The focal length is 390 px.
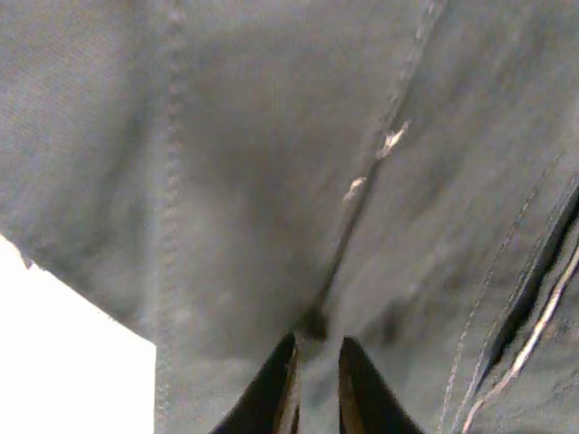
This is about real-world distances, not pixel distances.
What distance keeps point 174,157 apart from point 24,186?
29 millimetres

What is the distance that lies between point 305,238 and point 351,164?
22mm

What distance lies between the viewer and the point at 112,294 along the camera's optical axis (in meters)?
0.095

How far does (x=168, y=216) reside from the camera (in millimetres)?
89

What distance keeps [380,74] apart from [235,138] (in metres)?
0.034

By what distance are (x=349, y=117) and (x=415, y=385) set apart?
93 millimetres

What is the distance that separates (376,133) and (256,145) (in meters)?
0.028

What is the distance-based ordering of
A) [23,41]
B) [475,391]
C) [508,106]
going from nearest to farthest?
[23,41] < [508,106] < [475,391]

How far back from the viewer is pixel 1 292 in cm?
9.1

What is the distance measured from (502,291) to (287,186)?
7.6 centimetres

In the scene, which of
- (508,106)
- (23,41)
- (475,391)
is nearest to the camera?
(23,41)

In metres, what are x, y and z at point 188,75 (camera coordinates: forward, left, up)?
(0.077, 0.019, 0.027)

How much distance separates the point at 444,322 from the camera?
4.55 inches

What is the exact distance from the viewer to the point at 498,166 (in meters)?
0.098

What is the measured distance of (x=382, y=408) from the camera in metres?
0.060

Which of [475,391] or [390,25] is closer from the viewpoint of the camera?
[390,25]

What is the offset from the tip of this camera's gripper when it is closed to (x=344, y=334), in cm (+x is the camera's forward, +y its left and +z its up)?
(1.8, -0.9, 0.0)

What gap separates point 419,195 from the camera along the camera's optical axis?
9.9 cm

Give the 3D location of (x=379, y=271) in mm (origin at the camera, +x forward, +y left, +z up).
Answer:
(106, -25, -15)

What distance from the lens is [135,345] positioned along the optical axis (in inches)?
4.05

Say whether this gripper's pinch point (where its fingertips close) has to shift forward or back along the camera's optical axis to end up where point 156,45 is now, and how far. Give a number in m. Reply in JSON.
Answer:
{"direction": "back", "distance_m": 0.021}

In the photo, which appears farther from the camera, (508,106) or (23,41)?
(508,106)

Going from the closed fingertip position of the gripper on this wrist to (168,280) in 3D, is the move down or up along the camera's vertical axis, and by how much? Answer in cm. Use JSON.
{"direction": "up", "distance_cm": 1.9}

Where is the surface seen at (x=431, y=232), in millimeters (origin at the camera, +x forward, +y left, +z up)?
(103, -38, -4)

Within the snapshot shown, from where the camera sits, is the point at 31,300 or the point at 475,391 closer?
the point at 31,300

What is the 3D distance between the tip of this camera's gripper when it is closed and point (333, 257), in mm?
25

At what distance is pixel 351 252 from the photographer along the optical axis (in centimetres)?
10.2
